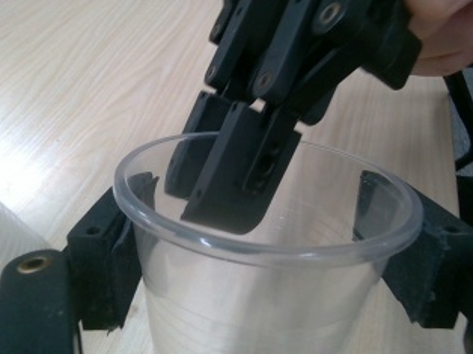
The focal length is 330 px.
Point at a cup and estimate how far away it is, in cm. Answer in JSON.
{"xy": [261, 291], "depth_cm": 6.2}
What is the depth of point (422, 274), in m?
0.073
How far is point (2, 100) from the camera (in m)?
0.315
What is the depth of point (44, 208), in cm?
22.1
